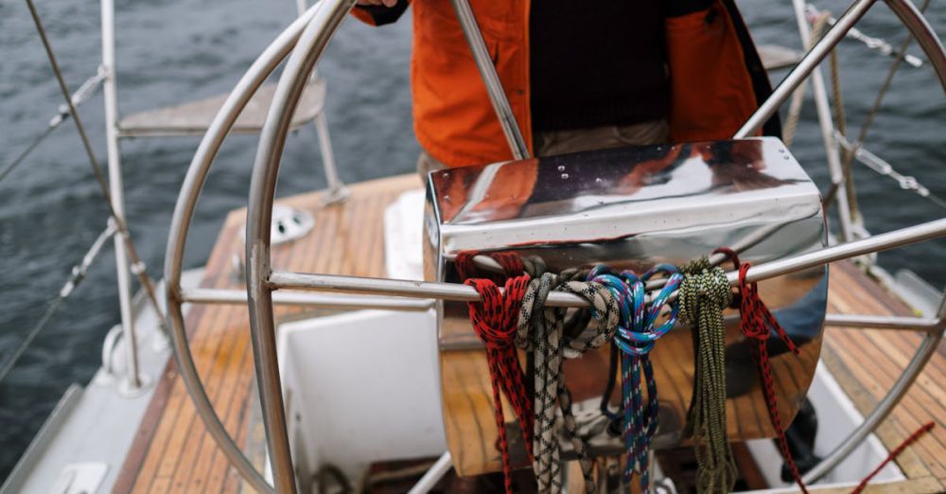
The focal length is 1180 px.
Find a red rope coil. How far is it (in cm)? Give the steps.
Location: (504, 356)
Edge pixels: (491, 280), (512, 490)
Size in the image = sqrt((512 - 491)^2 + (490 - 280)^2) = 211 px
Actual size ≈ 21.3 cm
Distance = focal length * actual size / size in the image = 1180 * 21.3 / 211 = 119.1 cm
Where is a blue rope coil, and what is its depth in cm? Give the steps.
Location: (638, 357)
Edge pixels: (639, 275), (641, 489)
Size in the image = sqrt((641 - 639)^2 + (489 - 275)^2) = 214 px
Actual size ≈ 21.9 cm
Distance = focal length * actual size / size in the image = 1180 * 21.9 / 214 = 120.8 cm
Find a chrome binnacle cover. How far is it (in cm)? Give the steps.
Location: (637, 239)
Edge pixels: (429, 279), (824, 245)
Size in the image = sqrt((824 - 429)^2 + (279 - 245)^2) = 396 px
Actual size ≈ 42.2 cm
Distance = focal length * actual size / size in the image = 1180 * 42.2 / 396 = 125.7 cm
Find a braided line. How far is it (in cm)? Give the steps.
Location: (551, 361)
Edge pixels: (552, 491), (566, 272)
Size in the image = sqrt((566 - 552)^2 + (491 - 272)^2) = 219 px
Actual size ≈ 22.7 cm
Distance = focal length * actual size / size in the image = 1180 * 22.7 / 219 = 122.3 cm
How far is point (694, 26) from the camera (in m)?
1.49
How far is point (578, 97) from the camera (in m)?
1.53
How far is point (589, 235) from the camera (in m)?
1.21
